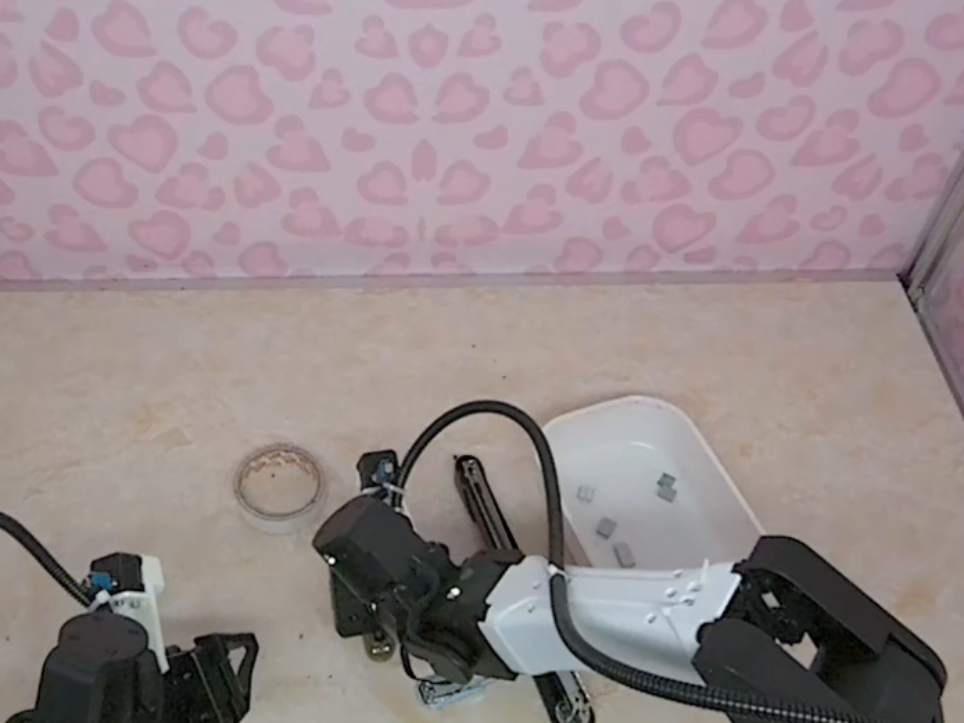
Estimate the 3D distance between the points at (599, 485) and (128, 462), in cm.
48.4
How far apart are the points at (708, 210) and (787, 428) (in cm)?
26.9
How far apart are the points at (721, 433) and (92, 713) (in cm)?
72.2
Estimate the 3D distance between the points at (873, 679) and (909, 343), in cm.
77.0
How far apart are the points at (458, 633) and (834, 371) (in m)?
0.666
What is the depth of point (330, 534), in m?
0.751
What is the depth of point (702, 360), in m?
1.156
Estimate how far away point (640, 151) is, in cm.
113.3
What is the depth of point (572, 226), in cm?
121.1
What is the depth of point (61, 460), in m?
1.086
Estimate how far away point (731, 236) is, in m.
1.224
